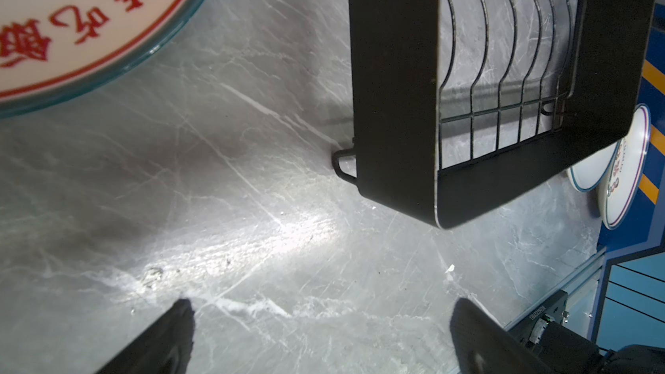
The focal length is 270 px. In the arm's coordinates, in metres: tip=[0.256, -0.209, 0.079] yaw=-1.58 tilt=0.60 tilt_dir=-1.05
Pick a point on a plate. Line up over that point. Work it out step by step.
Plate: at (74, 2)
Where the gripper would land: (260, 240)
Gap right in the picture: about -0.066 m
Gap up in the picture: about 0.100 m
Picture right, in the arm's axes = (cos(yaw), sin(yaw)) = (cos(-1.58), sin(-1.58)) = (-0.009, -1.000)
Picture up, in the arm's axes = (-sin(yaw), cos(yaw)) = (1.000, -0.009)
Move = gap right * picture right + gap up * picture up = -0.066 * (-0.009, -1.000) + 0.100 * (1.000, -0.009) = (0.101, 0.065) m
Goal = tip + move = (0.256, -0.209) + (0.101, 0.065) = (0.357, -0.144) m
Length of the move = sqrt(0.101^2 + 0.065^2) = 0.120 m
Lined up already (within 0.02 m)? 0.120 >= 0.02, so no
